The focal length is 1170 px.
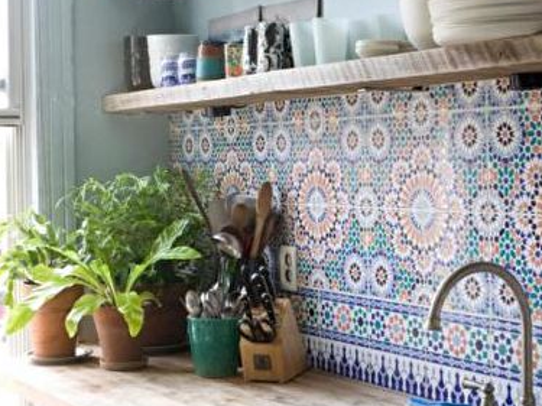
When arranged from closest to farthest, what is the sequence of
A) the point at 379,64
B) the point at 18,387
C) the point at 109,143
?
the point at 379,64 → the point at 18,387 → the point at 109,143

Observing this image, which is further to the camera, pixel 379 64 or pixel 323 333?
pixel 323 333

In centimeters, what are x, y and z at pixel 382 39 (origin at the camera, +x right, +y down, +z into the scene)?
(23, -34, 245)

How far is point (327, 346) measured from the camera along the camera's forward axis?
9.79ft

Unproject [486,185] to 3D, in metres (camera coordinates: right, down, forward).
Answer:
(0.45, -0.04, 2.45)

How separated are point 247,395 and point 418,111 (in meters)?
0.76

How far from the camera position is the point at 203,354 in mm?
2927

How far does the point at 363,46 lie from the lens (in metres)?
2.37

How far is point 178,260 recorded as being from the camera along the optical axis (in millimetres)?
3241

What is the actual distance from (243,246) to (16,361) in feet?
2.39

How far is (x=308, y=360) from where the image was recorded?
10.0ft

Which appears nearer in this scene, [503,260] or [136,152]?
[503,260]

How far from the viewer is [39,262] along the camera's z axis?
319 centimetres

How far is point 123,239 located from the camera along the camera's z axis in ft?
10.3

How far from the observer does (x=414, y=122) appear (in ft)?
8.66

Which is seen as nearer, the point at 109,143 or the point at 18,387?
the point at 18,387

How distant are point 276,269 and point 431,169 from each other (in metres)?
0.71

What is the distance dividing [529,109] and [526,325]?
1.46 ft

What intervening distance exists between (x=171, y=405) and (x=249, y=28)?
94 cm

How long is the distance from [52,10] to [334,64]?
4.32 feet

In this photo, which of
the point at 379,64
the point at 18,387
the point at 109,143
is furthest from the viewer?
the point at 109,143

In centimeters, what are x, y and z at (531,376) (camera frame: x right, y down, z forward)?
(49, 33, 221)

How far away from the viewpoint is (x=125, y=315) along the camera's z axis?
2.96m
